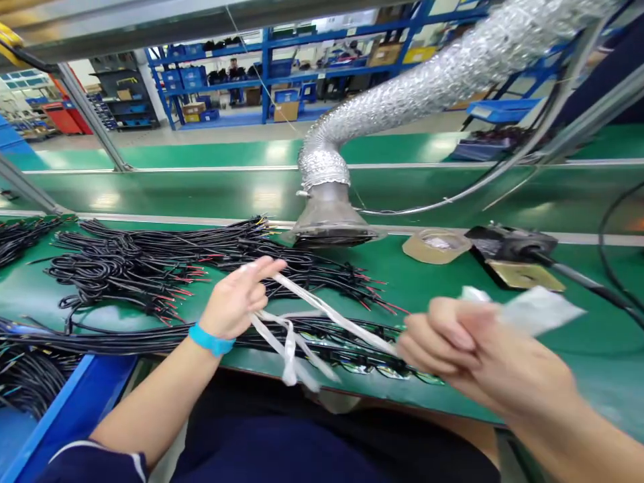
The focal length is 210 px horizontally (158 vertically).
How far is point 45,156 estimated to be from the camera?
319.7 cm

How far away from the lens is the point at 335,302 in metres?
0.427

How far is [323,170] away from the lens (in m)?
0.445

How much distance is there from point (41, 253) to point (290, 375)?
2.256 ft

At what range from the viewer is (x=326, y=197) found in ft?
1.448

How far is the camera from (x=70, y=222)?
0.408 m

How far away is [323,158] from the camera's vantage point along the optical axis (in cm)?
46.0

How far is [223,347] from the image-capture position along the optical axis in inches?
8.80

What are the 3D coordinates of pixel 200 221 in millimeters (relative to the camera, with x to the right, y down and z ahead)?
(-381, -93, 621)

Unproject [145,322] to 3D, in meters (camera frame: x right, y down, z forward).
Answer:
(-0.340, 0.227, 0.334)

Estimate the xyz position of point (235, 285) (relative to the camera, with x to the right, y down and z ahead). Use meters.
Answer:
(-0.096, 0.071, 0.238)

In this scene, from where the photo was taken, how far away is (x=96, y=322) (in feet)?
0.886

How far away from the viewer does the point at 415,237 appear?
549 mm
